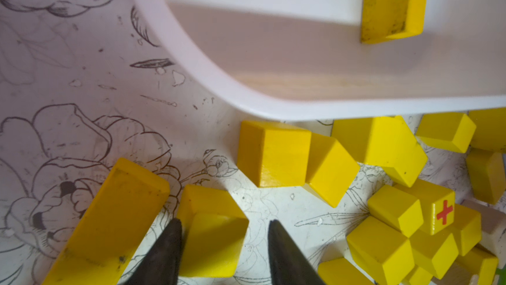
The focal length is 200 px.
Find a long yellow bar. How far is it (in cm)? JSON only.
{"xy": [107, 229], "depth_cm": 9.2}
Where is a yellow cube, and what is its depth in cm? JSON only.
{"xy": [213, 248], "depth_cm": 9.2}
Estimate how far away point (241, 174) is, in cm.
12.8
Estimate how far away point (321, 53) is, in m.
0.132
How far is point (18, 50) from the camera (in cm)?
8.6
